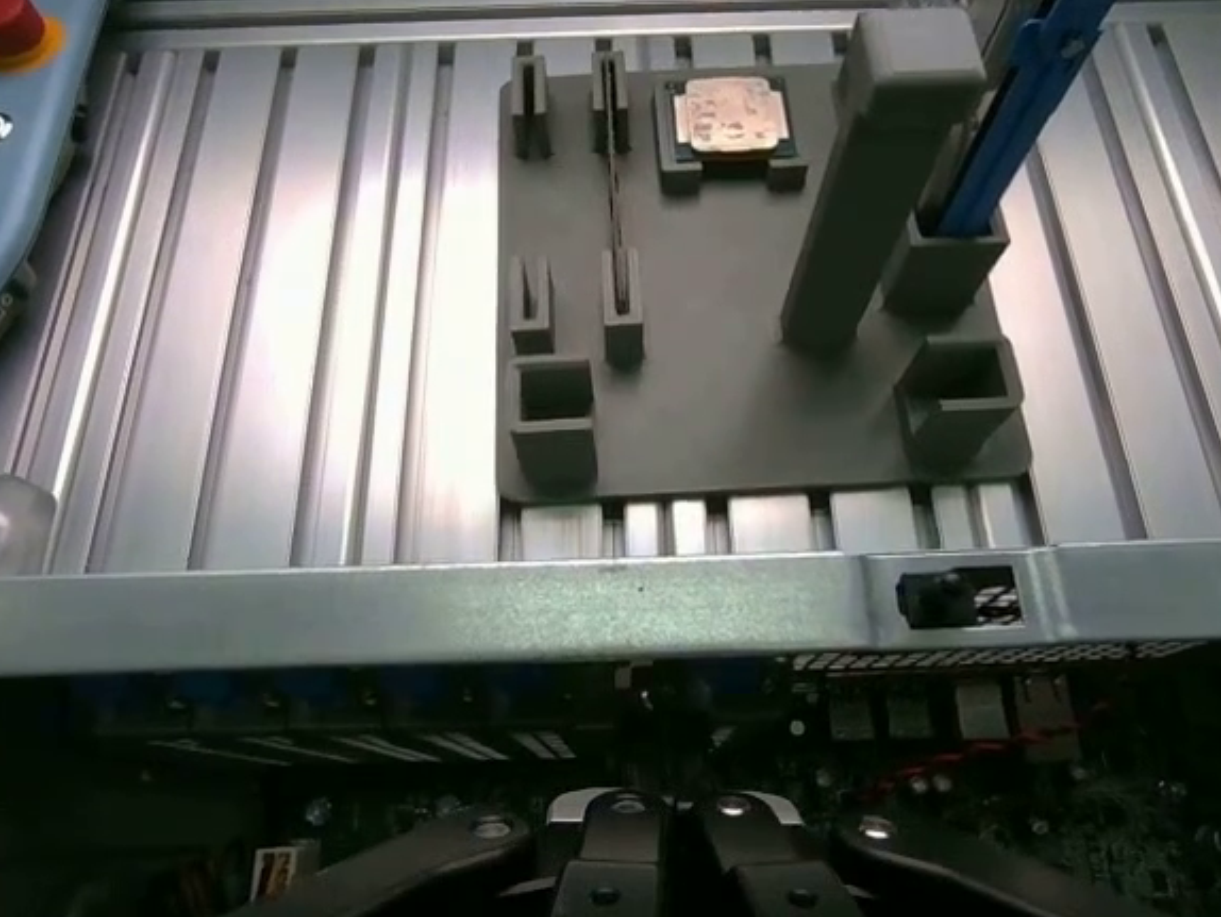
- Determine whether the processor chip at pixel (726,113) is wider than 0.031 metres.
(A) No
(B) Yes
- (B) Yes
